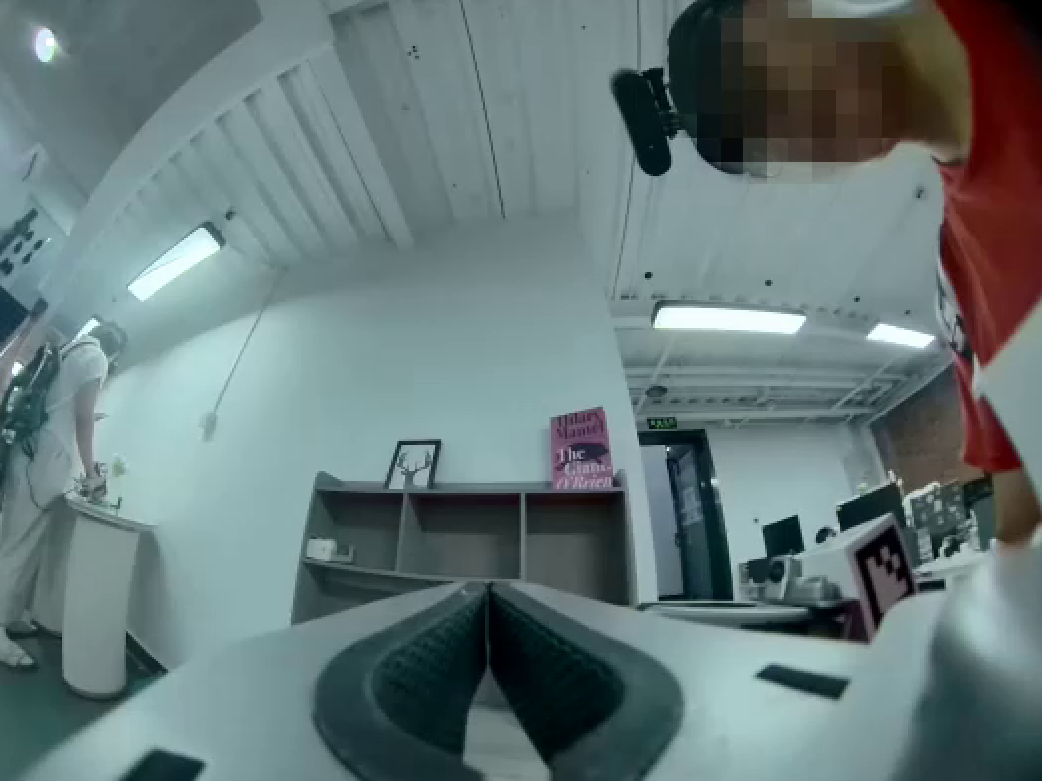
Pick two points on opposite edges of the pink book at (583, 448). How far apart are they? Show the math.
Real size ≈ 15.9 cm
Edge pixels: (550, 450), (608, 448)
Size in pixels = √((608 − 550)² + (450 − 448)²) = 58 px
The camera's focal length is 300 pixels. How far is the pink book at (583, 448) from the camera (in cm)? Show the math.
Depth = focal length × real size / size in pixels = 300 × 15.9 / 58 = 82.2 cm
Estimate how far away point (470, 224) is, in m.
1.58
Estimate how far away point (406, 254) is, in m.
1.56
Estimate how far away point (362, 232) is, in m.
1.67
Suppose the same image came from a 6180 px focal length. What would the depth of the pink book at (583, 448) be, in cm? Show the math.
Depth = focal length × real size / size in pixels = 6180 × 15.9 / 58 = 1694.2 cm
